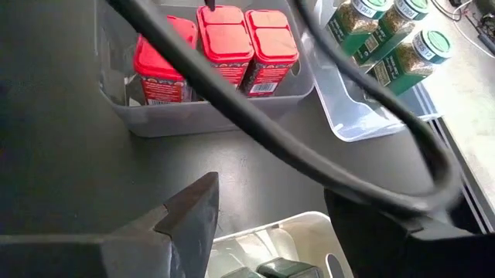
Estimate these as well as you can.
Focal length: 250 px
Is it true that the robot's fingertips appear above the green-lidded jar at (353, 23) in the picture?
No

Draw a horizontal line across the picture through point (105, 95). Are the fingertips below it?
Yes

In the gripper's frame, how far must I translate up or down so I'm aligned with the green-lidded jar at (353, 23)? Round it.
Up: 3 inches

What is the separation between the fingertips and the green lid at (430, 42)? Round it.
12 inches

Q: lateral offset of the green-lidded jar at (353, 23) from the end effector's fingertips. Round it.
Right: 4 inches

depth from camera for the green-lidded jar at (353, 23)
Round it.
12 inches

